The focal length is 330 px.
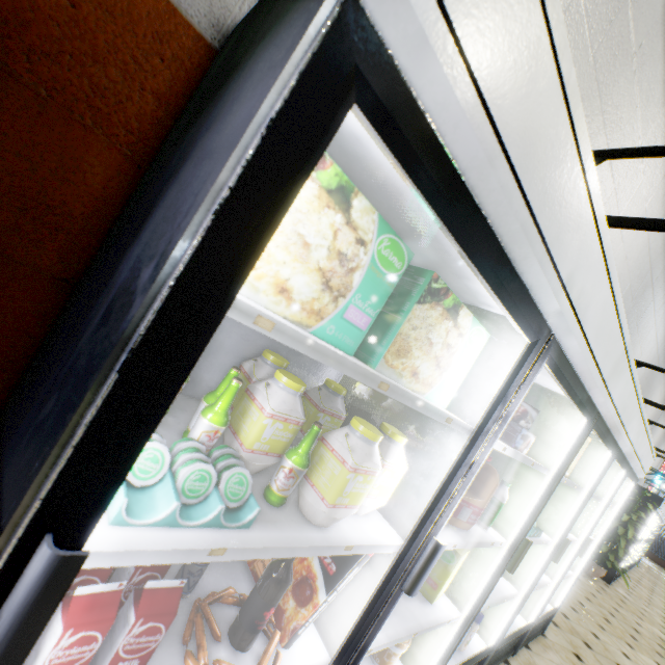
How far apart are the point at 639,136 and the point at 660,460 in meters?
16.5

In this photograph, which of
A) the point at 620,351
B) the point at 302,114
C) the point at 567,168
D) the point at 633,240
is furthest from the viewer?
the point at 633,240

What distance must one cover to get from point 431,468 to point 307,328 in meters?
0.72

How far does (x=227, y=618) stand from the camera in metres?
1.00

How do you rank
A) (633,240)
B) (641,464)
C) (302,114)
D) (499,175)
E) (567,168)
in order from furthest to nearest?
1. (633,240)
2. (641,464)
3. (567,168)
4. (499,175)
5. (302,114)

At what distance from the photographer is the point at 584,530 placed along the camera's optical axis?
3.03 metres

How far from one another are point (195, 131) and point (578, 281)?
1.06 meters

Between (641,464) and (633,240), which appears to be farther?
(633,240)

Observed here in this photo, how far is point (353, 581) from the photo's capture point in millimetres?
1124

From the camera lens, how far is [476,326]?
3.40 ft

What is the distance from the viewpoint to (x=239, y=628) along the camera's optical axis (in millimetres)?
942

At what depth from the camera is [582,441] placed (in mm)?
1694

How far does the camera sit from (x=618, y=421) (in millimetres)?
1944

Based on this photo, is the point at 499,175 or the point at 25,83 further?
the point at 25,83

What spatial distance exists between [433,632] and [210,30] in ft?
9.20

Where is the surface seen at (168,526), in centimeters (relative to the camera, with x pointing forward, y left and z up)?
(60, 30, -35)

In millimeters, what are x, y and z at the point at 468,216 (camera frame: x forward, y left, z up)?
(629, -257, 219)

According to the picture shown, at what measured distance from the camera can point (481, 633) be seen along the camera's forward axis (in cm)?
243

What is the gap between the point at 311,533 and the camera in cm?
83

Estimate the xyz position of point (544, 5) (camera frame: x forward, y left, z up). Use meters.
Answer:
(0.53, -0.34, 0.52)

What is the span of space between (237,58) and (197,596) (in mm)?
1438

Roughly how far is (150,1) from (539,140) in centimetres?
113

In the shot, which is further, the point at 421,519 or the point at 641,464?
the point at 641,464
